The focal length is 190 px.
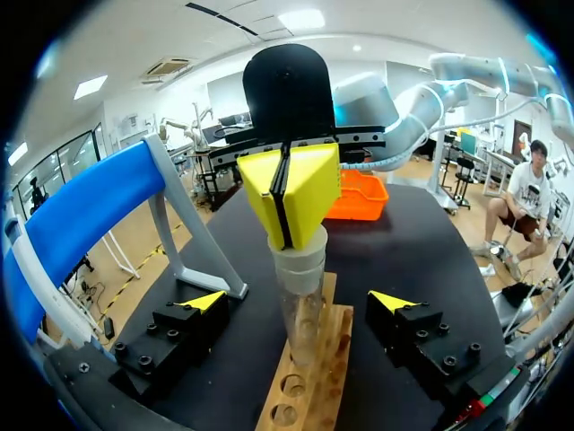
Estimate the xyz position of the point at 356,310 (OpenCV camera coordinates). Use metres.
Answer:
(0.092, 0.129, 0.257)

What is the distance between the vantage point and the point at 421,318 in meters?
0.064

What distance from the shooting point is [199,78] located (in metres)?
3.599

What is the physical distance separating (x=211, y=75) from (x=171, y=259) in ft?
19.042

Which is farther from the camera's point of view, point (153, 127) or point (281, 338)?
point (153, 127)

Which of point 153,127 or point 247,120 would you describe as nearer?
point 153,127

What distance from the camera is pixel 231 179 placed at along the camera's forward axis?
2518 millimetres

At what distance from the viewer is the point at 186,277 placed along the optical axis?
1.035 ft

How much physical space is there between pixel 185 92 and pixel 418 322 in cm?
645.7

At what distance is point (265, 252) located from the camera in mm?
381

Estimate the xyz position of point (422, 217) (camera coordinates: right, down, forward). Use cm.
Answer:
(34.7, -1.9, 43.7)

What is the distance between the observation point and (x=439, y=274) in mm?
280

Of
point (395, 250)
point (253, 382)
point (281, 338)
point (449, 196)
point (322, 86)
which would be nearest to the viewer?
point (322, 86)

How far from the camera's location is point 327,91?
117 millimetres

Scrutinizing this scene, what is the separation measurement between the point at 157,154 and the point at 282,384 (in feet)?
0.881

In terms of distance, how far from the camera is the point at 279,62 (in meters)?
0.103

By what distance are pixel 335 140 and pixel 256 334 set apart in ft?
0.850
